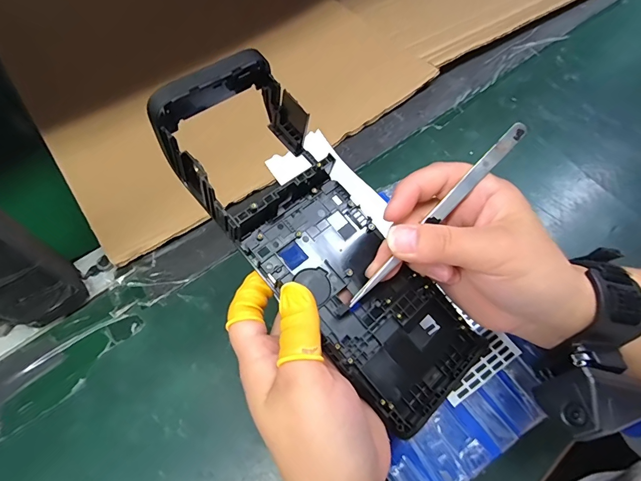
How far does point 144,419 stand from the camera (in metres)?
0.265

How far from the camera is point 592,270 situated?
0.682 ft

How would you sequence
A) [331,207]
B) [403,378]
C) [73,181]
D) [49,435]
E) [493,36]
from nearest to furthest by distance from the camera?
1. [403,378]
2. [331,207]
3. [49,435]
4. [73,181]
5. [493,36]

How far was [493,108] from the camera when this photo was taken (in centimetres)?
41.2

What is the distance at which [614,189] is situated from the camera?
35.6 centimetres

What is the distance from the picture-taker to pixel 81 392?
0.274 m

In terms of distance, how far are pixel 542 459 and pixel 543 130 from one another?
0.309 metres

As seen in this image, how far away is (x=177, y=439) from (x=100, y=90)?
0.845 meters

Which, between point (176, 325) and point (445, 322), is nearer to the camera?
point (445, 322)

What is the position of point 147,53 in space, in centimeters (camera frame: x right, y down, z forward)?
(-37.7, -40.7, 82.2)

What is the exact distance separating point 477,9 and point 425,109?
193 millimetres

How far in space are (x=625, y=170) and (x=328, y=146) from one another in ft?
0.947

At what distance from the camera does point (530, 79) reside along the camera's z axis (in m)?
0.437

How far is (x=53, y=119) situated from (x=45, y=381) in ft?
2.510

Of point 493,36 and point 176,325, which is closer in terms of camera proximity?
point 176,325

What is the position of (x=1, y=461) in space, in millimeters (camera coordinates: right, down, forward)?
(-215, 148, 254)

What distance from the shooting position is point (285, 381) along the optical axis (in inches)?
6.38

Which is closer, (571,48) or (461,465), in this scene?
(461,465)

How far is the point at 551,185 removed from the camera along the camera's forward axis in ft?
1.189

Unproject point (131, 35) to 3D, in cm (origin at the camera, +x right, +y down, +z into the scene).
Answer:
(-39.6, -43.0, 79.3)

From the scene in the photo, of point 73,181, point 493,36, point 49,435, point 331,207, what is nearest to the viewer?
point 331,207

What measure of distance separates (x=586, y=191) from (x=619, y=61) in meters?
0.251

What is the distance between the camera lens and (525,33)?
46.9 cm
